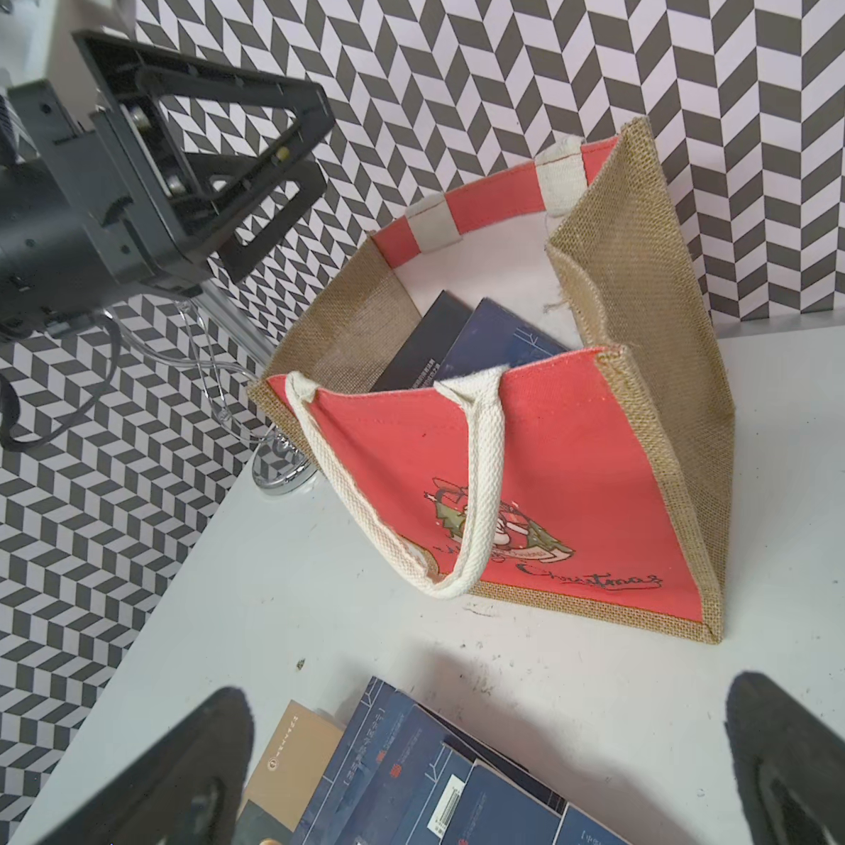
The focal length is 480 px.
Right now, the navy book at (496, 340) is 27.8 centimetres from the gripper tips.
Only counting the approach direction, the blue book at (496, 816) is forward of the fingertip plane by 8.6 centimetres.
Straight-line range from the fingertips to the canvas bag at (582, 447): 14.7 centimetres.
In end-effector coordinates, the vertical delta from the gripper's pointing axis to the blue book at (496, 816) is 21.1 centimetres down.
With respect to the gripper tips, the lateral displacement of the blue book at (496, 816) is 2.8 centimetres right.
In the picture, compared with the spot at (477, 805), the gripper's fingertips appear higher.
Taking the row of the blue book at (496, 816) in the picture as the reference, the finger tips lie above it.
